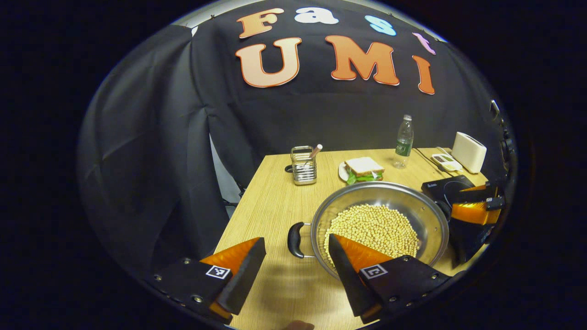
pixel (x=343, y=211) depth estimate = 29.7 centimetres
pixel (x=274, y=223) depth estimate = 31.2 centimetres
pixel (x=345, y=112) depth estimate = 58.2 centimetres
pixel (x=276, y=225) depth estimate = 30.7 centimetres
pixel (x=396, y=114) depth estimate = 53.6 centimetres
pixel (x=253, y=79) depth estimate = 51.5 centimetres
